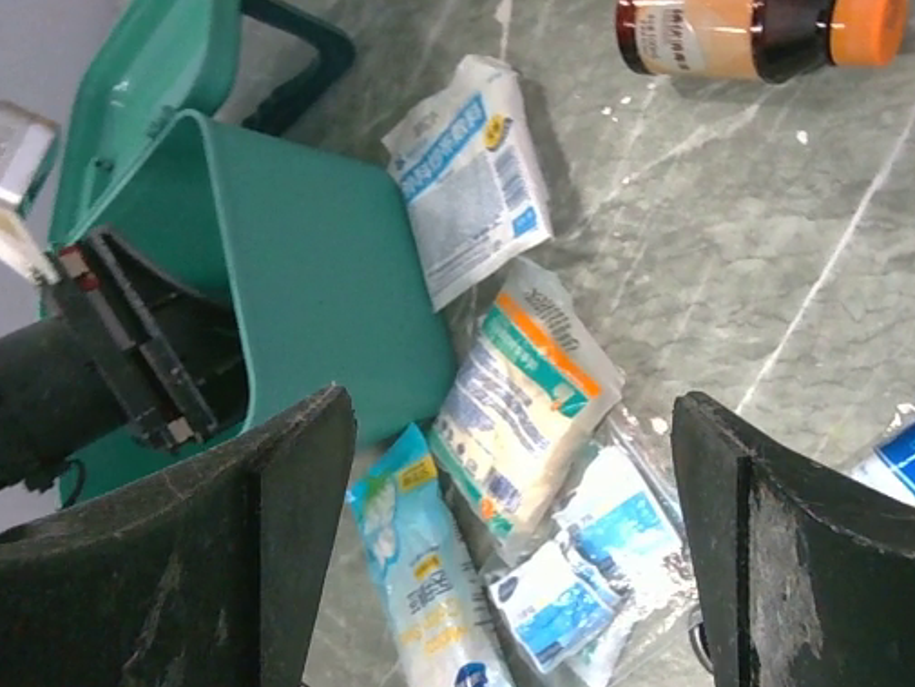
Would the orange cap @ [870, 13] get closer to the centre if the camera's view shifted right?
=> yes
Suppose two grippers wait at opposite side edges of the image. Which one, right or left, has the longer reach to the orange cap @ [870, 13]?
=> left
